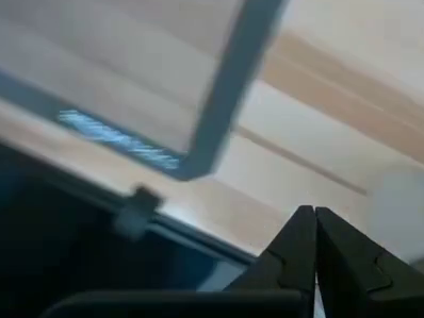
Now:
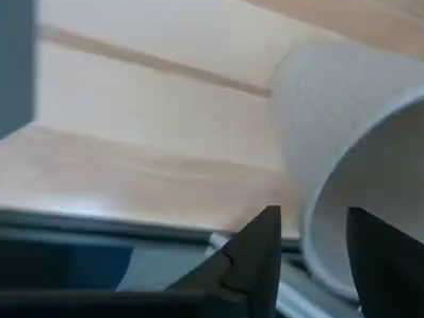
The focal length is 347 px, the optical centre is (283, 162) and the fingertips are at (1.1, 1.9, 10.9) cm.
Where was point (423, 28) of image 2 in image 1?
out of view
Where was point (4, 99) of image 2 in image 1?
[203, 159]
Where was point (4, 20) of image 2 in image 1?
[220, 119]
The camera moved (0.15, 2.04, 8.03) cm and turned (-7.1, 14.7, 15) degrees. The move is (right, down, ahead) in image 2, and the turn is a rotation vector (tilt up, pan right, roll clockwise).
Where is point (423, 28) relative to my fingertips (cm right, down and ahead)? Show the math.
Same point in image 1: out of view, so can't triangulate
Depth by eye ≈ 19.1 cm
Right of the camera ≈ 7.8 cm
Down from the camera ≈ -7.5 cm
Offset = (right, down, depth) − fingertips = (7.8, -7.5, 19.1) − (1.1, 1.9, 10.9) = (6.7, -9.4, 8.2) cm
Would the fingertips close on that exact spot? no
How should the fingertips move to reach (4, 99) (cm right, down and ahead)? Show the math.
Same point in image 1: (203, 159)
Lens distortion: small
Without the rotation = (203, 159) rotated by (7.1, -14.7, -15) degrees = (98, 149)
Shift in x = 98 − 4 = 94 px
Pixels from centre = 98 − 283 = -185 px
Depth = (focal length × move right − pixels from centre × move ahead) ÷ shift = (347 × 0.15 − (-185) × 8.03) ÷ 94 = (52.05 − (-1485.55)) ÷ 94 = 1537.6 ÷ 94 = 16.4 cm
Right of the camera ≈ -13.4 cm
Down from the camera ≈ -3.0 cm
Offset = (right, down, depth) − fingertips = (-13.4, -3.0, 16.4) − (1.1, 1.9, 10.9) = (-14.5, -4.9, 5.5) cm
Would the fingertips close on that exact spot? no
